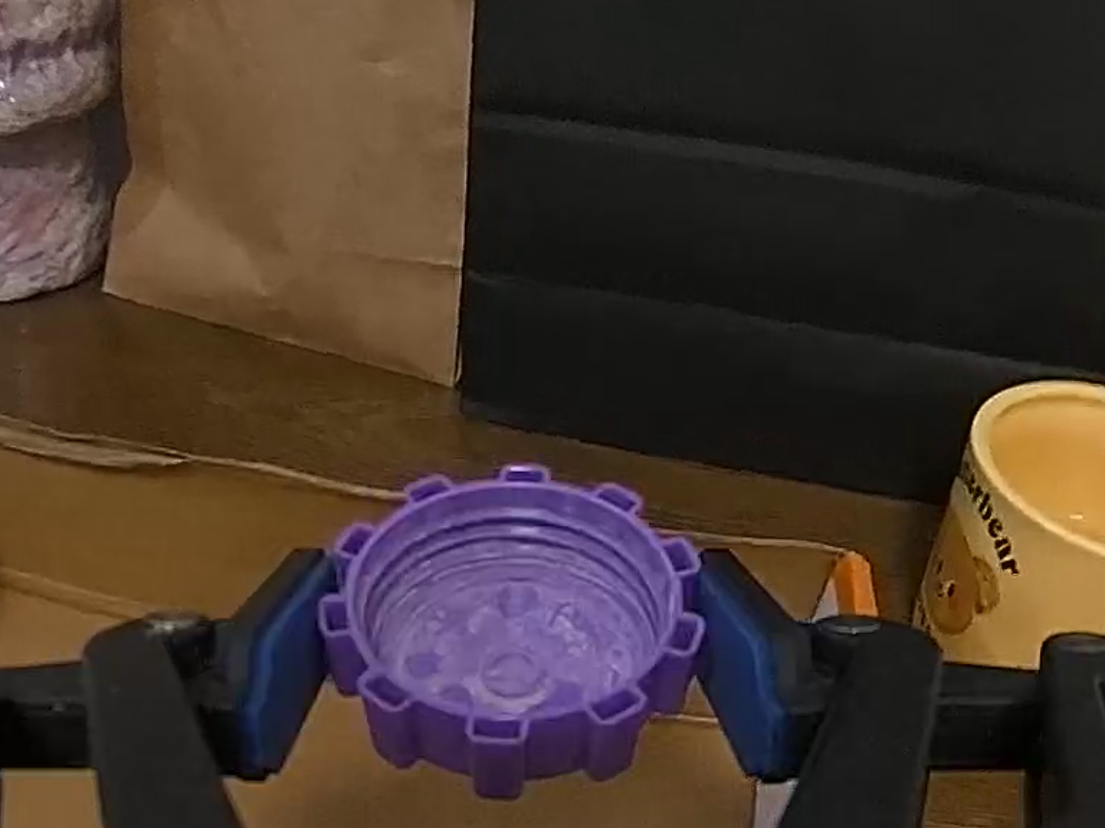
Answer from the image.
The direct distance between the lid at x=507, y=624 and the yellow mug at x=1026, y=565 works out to 18.8 cm.
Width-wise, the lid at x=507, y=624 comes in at 4.4 cm.
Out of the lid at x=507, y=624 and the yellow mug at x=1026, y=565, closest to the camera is the lid.
